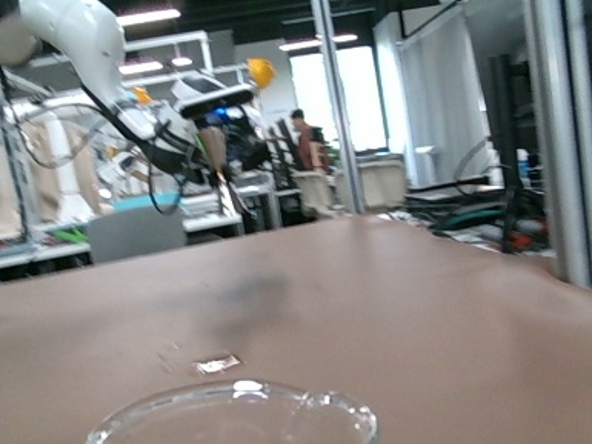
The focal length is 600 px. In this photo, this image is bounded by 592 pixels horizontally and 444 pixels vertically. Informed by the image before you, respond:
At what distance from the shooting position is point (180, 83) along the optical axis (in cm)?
82.6

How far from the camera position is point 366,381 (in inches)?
19.62

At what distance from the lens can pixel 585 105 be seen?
1.977ft

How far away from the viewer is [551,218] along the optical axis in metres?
0.650

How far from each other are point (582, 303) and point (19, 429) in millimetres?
556

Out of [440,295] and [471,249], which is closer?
[440,295]

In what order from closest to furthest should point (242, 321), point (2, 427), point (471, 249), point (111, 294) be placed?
point (2, 427) → point (242, 321) → point (471, 249) → point (111, 294)

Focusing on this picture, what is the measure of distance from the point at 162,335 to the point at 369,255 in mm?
440

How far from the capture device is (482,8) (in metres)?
1.306

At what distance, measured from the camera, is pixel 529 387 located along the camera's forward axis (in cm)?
42.8

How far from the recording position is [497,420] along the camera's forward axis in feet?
1.278

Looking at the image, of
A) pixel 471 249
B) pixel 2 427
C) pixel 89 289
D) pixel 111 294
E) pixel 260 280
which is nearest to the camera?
pixel 2 427

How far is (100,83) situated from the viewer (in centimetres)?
87.1

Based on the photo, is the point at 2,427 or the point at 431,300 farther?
the point at 431,300

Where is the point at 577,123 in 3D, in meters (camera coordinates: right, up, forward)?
(0.284, 0.099, 0.602)

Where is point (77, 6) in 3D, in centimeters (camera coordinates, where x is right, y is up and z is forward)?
(-31.7, 31.2, 88.4)

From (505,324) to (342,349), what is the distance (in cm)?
16.2

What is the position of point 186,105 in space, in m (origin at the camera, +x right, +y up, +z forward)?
(-0.144, 0.153, 0.795)

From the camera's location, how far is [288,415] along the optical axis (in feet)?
0.456

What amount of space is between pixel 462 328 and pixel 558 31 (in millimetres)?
309

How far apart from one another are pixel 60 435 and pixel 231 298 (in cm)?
44.4

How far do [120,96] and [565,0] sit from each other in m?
0.589

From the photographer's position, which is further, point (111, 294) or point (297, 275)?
point (111, 294)
